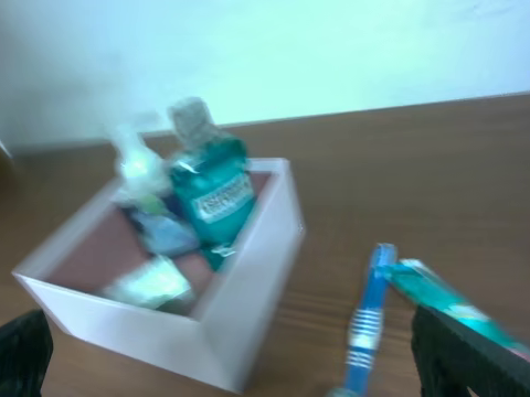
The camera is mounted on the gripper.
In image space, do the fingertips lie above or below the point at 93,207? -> below
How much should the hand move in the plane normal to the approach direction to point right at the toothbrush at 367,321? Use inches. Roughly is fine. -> 4 to the right, 5 down
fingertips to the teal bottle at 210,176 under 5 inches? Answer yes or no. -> no
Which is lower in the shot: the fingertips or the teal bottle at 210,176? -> the fingertips
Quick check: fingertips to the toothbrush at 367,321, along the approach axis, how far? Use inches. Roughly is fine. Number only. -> 6
